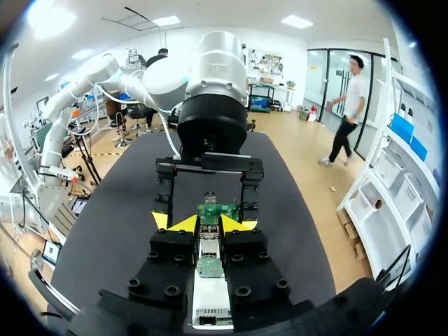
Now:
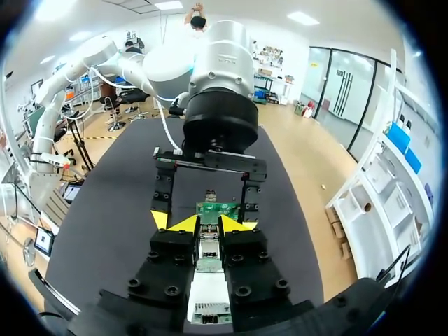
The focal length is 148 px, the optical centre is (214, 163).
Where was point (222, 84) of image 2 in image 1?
[214, 90]
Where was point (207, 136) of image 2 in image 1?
[199, 136]
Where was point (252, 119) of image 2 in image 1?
[239, 116]
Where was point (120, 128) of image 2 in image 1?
[127, 144]
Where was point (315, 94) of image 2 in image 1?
[317, 98]
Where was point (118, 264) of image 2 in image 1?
[123, 271]
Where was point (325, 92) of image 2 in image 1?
[326, 94]
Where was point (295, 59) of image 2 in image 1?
[294, 64]
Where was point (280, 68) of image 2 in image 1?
[280, 75]
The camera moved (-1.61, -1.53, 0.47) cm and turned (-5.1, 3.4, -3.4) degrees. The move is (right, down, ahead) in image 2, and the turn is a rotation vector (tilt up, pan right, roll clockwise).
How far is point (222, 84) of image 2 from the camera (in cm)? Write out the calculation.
In image 1: (214, 90)
Lens distortion: too large to triangulate
Depth by eye ~ 15.8 cm
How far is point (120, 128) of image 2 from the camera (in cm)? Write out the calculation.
In image 1: (127, 144)
Lens distortion: too large to triangulate
Depth by eye ~ 214.0 cm
